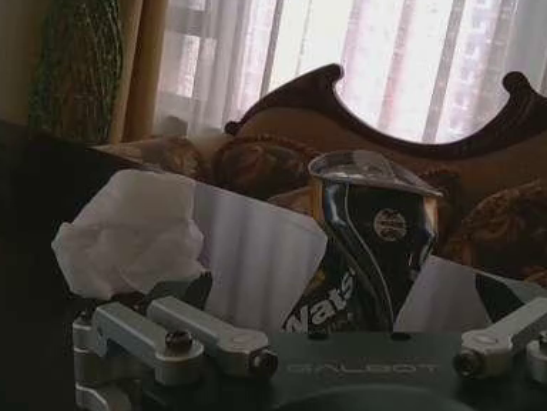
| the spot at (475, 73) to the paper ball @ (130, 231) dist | 2.0 metres. |
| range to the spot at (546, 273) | 1.2 metres. |
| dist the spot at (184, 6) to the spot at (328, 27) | 0.8 metres. |
